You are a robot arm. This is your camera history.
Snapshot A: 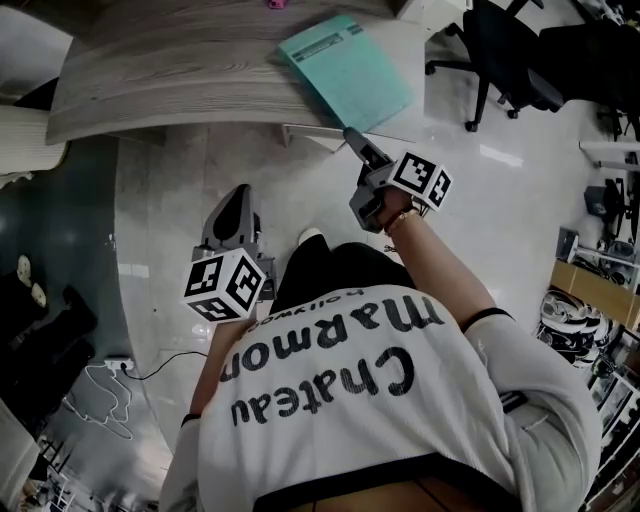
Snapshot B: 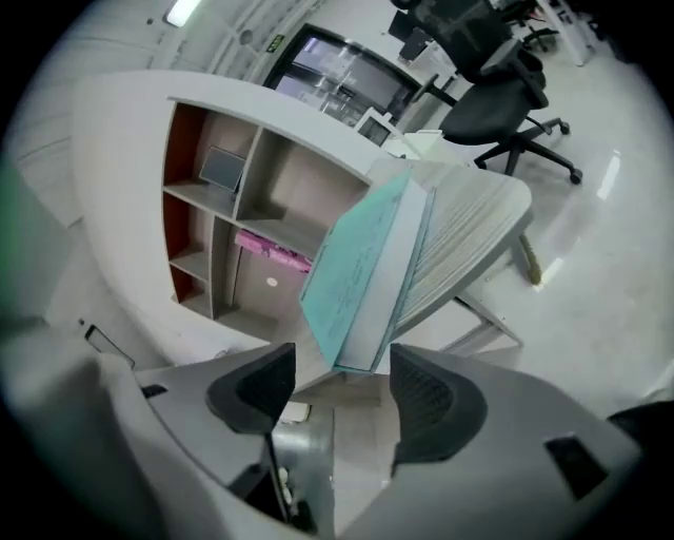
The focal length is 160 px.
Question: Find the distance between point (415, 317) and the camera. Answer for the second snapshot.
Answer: 10.0 centimeters

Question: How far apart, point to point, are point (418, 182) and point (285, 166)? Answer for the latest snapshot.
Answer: 39.8 centimeters

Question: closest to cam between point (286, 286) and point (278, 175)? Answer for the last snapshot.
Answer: Point (278, 175)

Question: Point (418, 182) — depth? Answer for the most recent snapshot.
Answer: 15.4 centimeters

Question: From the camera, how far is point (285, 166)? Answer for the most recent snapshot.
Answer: 39.9 centimeters

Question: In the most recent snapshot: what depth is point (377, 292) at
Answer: 11.1 centimeters

